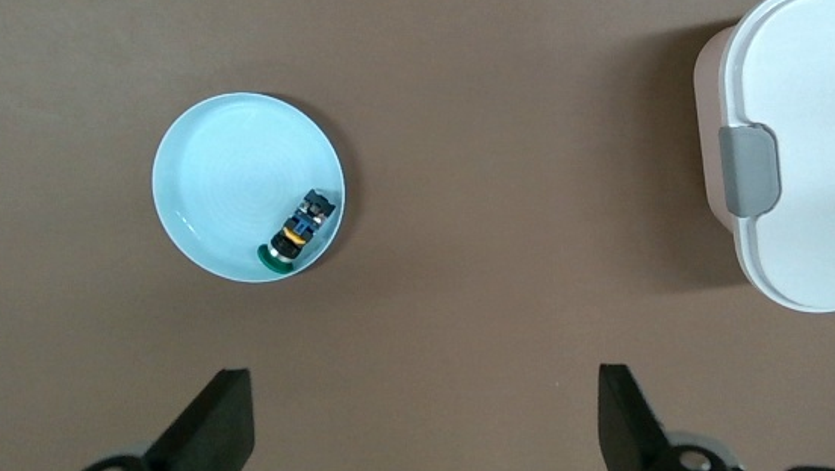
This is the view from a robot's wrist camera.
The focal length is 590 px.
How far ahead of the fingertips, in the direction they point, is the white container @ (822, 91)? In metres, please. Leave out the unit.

0.238

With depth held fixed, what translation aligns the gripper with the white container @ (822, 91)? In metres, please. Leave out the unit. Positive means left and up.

-0.250, 0.085

